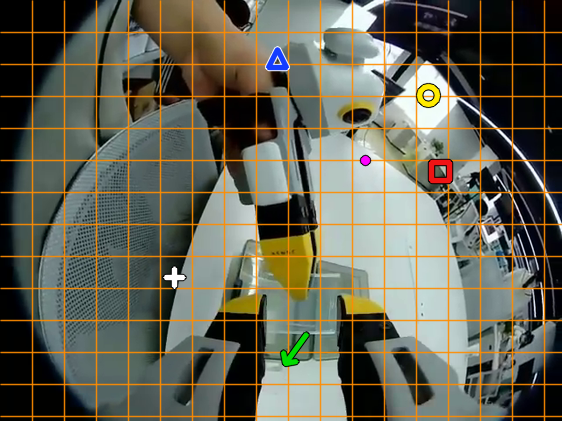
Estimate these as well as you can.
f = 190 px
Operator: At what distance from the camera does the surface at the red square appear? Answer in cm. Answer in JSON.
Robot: {"answer_cm": 307.7}
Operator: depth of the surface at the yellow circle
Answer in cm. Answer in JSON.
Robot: {"answer_cm": 301.7}
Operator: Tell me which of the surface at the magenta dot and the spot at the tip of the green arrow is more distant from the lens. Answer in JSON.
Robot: {"answer": "surface at the magenta dot"}
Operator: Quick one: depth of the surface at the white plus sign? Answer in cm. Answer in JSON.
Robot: {"answer_cm": 23.1}
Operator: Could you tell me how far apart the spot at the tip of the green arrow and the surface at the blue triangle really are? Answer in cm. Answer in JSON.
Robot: {"answer_cm": 35.4}
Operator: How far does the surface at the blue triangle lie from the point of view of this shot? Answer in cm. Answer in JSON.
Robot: {"answer_cm": 8.9}
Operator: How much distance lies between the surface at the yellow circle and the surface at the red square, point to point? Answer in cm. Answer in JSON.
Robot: {"answer_cm": 206.3}
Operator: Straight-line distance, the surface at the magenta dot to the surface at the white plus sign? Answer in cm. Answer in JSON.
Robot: {"answer_cm": 75.1}
